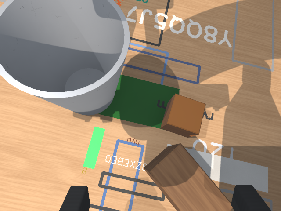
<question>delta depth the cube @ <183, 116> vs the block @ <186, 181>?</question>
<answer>approximately 25 mm</answer>
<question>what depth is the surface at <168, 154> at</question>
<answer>approximately 136 mm</answer>
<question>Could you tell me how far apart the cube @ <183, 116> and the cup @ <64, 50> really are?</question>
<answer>approximately 115 mm</answer>
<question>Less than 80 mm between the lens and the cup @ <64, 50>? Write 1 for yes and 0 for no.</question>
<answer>0</answer>
